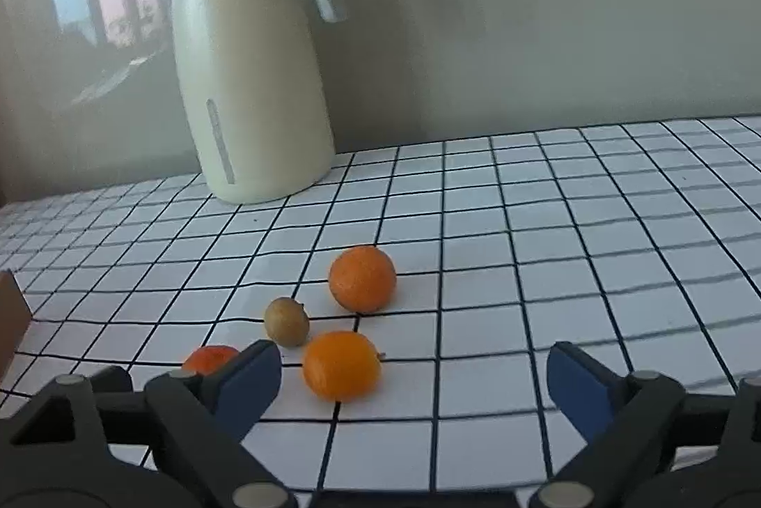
<question>What's the actual width across the orange fruit seen at (363, 276) in inches?</question>
<answer>1.5 inches</answer>
<question>Give the depth of the orange fruit seen at (363, 276) relative to the camera. [inches]</question>
<answer>11.3 inches</answer>
<question>distance from the small tan round fruit seen at (286, 320) to the orange fruit seen at (363, 276) in inches?</question>
<answer>1.9 inches</answer>
